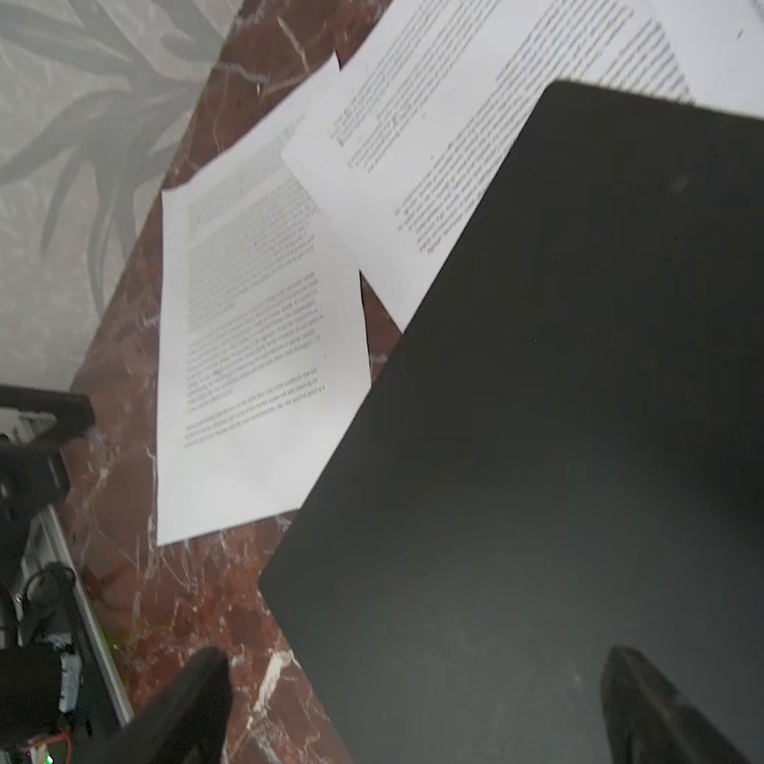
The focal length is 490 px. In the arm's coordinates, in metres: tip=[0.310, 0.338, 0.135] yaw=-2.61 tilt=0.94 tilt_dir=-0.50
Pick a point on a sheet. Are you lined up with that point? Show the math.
Sheet: at (262, 337)
Spot straight below the gripper: (585, 610)
Gap right in the image ≈ -0.202 m
Gap up in the image ≈ 0.154 m
Image right, in the arm's axes = (cos(yaw), sin(yaw)) = (cos(-2.61), sin(-2.61)) = (-0.862, -0.507)
Image up, in the arm's axes = (-sin(yaw), cos(yaw)) = (0.507, -0.862)
Move = gap right · image right + gap up · image up = -0.202 · (-0.862, -0.507) + 0.154 · (0.507, -0.862) = (0.252, -0.030) m
Target = tip + move = (0.310, 0.338) + (0.252, -0.030) = (0.562, 0.308) m
Distance to move = √(0.252² + (-0.030)²) = 0.254 m
Lined up (within 0.02 m)? 0.254 ≥ 0.02, so no
